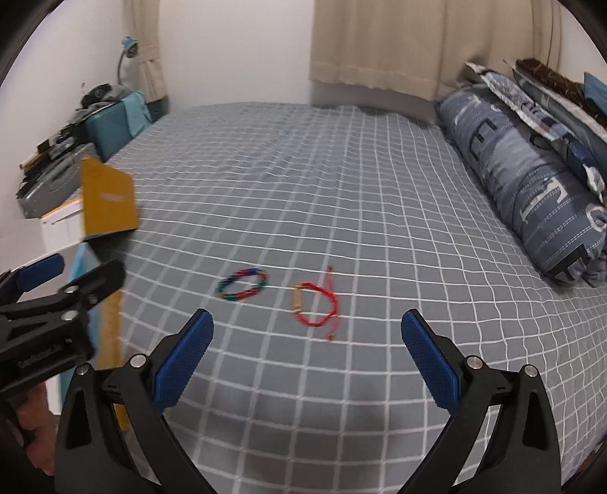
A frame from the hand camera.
Determine the distance from the point at (404, 216) to the point at (321, 385). Measure in inches.
Answer:
15.0
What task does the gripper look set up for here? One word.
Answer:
Picking
Between the point at (242, 391) and the bed at (342, 171), what's the distance? Measure in inches.
Answer:
22.1
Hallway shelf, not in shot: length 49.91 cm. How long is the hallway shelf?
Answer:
49.91 cm
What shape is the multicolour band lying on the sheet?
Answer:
It's a rounded loop, like an oval ring.
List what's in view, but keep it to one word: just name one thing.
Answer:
Curtain
